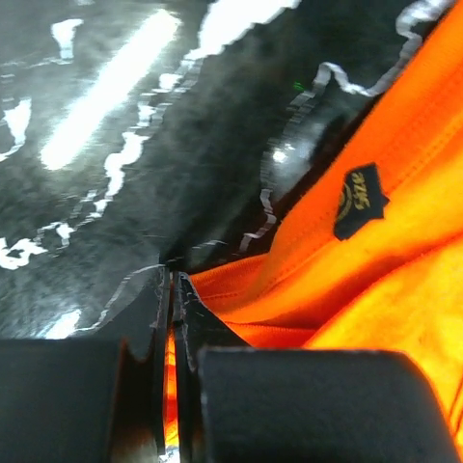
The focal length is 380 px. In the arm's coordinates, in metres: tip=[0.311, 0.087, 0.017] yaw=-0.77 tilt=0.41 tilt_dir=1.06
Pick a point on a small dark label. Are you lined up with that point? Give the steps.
Small dark label: at (364, 202)
Spot straight below the gripper: (173, 283)
Error right in the image ≈ 0.060 m
Error up in the image ≈ 0.043 m
Image right, in the arm's axes = (cos(yaw), sin(yaw)) = (cos(-0.77), sin(-0.77)) = (0.718, -0.696)
Image up, in the arm's axes = (-sin(yaw), cos(yaw)) = (0.696, 0.718)
Move = error right * image right + error up * image up = 0.060 * (0.718, -0.696) + 0.043 * (0.696, 0.718) = (0.073, -0.011) m
Target = tip + move = (0.311, 0.087) + (0.073, -0.011) = (0.384, 0.076) m
Length of the move = sqrt(0.073^2 + (-0.011)^2) = 0.074 m
Lined up (within 0.02 m)? 0.074 >= 0.02, so no
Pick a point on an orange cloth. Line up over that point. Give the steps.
Orange cloth: at (400, 286)
Spot straight below the gripper: (173, 283)
Error right in the image ≈ 0.079 m
Error up in the image ≈ 0.013 m
Image right, in the arm's axes = (cos(yaw), sin(yaw)) = (cos(-0.77), sin(-0.77)) = (0.718, -0.696)
Image up, in the arm's axes = (-sin(yaw), cos(yaw)) = (0.696, 0.718)
Move = error right * image right + error up * image up = 0.079 * (0.718, -0.696) + 0.013 * (0.696, 0.718) = (0.066, -0.046) m
Target = tip + move = (0.311, 0.087) + (0.066, -0.046) = (0.377, 0.041) m
Length of the move = sqrt(0.066^2 + (-0.046)^2) = 0.080 m
Lined up to begin with (within 0.02 m)? 0.080 >= 0.02, so no
